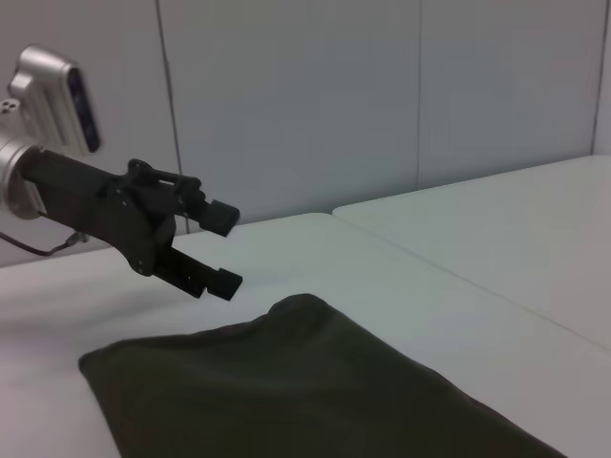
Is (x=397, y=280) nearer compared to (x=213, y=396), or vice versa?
(x=213, y=396)

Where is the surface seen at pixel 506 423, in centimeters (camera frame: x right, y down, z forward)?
(12.4, 12.3, 37.2)

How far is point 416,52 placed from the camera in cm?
88.0

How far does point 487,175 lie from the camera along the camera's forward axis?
3.360 ft

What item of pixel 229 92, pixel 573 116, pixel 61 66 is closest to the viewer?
pixel 61 66

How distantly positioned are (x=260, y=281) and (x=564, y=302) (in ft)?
0.983

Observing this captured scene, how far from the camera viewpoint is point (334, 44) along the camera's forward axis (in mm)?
812

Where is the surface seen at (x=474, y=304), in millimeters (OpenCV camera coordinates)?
(152, 70, 544)

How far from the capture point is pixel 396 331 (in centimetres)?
50.1

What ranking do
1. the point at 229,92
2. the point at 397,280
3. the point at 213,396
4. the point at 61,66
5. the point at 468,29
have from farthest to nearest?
the point at 468,29 → the point at 229,92 → the point at 397,280 → the point at 61,66 → the point at 213,396

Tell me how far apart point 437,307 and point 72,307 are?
35.6cm

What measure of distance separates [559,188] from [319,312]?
1.883 ft

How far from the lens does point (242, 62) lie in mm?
759

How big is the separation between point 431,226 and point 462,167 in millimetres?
267

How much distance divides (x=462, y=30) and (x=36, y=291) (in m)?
0.708

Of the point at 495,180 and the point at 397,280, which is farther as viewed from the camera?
the point at 495,180

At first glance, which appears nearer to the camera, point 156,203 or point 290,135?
point 156,203

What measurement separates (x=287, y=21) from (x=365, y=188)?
0.279 metres

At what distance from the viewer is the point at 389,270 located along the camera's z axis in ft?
2.075

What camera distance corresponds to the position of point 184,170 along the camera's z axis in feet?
2.509

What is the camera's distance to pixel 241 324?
1.687ft

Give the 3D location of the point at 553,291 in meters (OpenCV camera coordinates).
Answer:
(0.235, 0.059, 0.566)

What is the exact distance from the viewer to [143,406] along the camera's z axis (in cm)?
40.1
